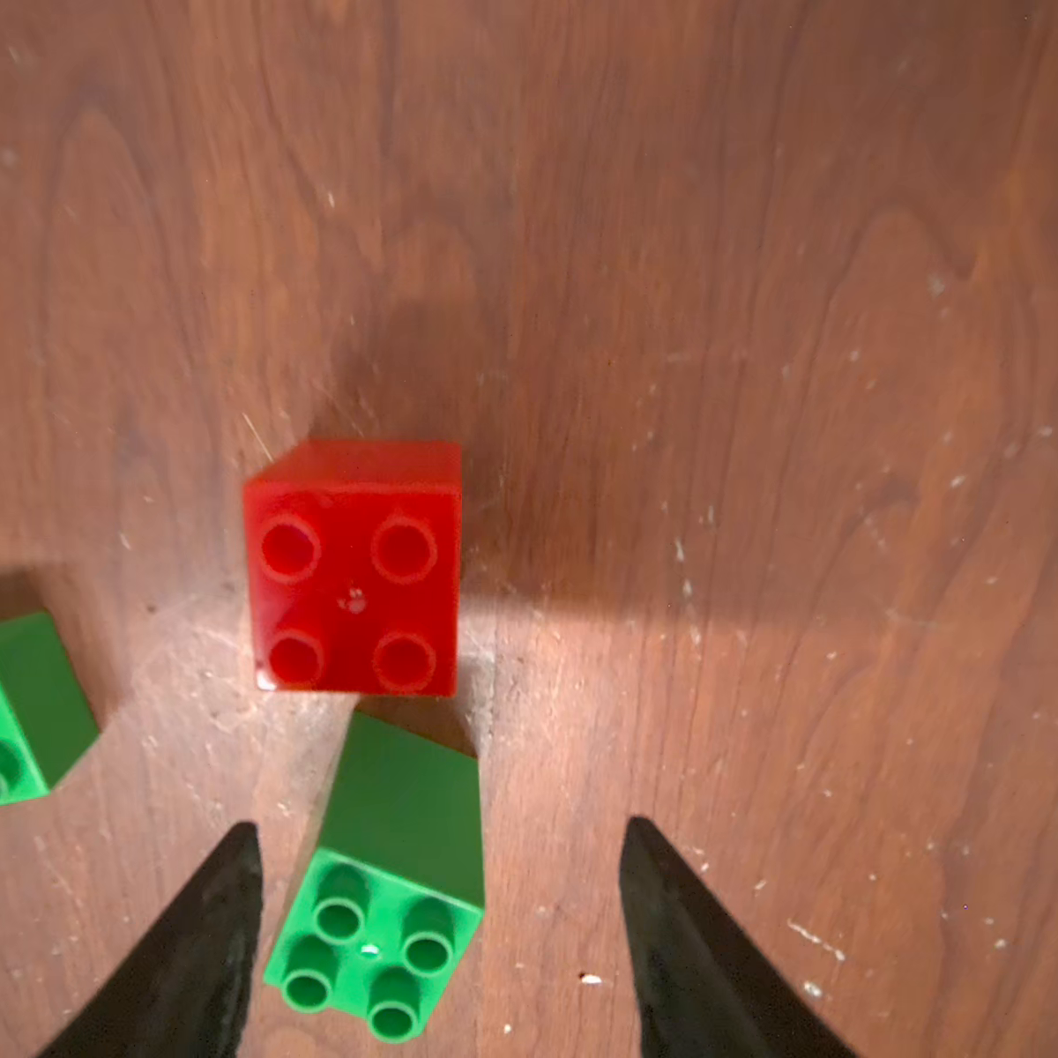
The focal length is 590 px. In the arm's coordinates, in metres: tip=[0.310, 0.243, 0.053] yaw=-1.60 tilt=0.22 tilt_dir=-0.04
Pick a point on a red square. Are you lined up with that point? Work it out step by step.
Red square: pixel (355, 569)
Where the gripper would land: (449, 709)
Offset right in the image ≈ -0.013 m
Offset up in the image ≈ 0.045 m
Image right, in the arm's axes = (cos(yaw), sin(yaw)) = (cos(-1.60), sin(-1.60)) = (-0.029, -1.000)
Image up, in the arm's axes = (-sin(yaw), cos(yaw)) = (1.000, -0.029)
Move = offset right × image right + offset up × image up = -0.013 × (-0.029, -1.000) + 0.045 × (1.000, -0.029) = (0.045, 0.012) m
Target = tip + move = (0.310, 0.243) + (0.045, 0.012) = (0.355, 0.255) m
Length of the move = √(0.045² + 0.012²) = 0.047 m
Lined up (within 0.02 m)? 0.047 ≥ 0.02, so no
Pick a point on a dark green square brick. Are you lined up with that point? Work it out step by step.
Dark green square brick: pixel (388, 902)
Where the gripper would land: (449, 709)
Offset right in the image ≈ -0.011 m
Offset up in the image ≈ -0.013 m
Image right, in the arm's axes = (cos(yaw), sin(yaw)) = (cos(-1.60), sin(-1.60)) = (-0.029, -1.000)
Image up, in the arm's axes = (-sin(yaw), cos(yaw)) = (1.000, -0.029)
Move = offset right × image right + offset up × image up = -0.011 × (-0.029, -1.000) + (-0.013) × (1.000, -0.029) = (-0.013, 0.011) m
Target = tip + move = (0.310, 0.243) + (-0.013, 0.011) = (0.297, 0.254) m
Length of the move = √((-0.013)² + 0.011²) = 0.017 m
Lined up (within 0.02 m)? 0.017 < 0.02, so yes
